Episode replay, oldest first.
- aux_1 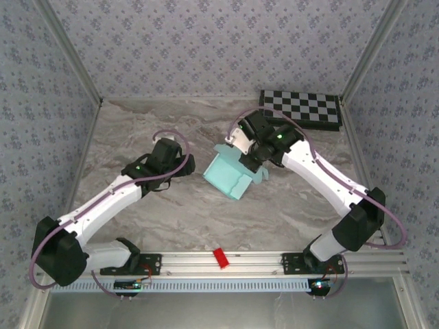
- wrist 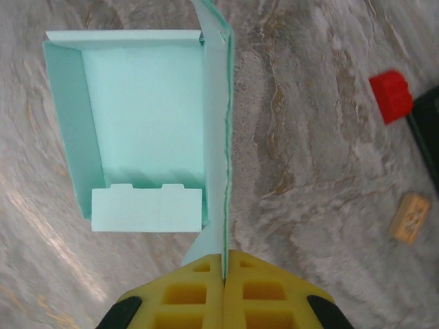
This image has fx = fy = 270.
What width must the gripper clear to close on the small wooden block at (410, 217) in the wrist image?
35 millimeters.
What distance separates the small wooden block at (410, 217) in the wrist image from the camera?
339 millimeters.
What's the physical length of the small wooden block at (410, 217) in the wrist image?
65 millimeters.
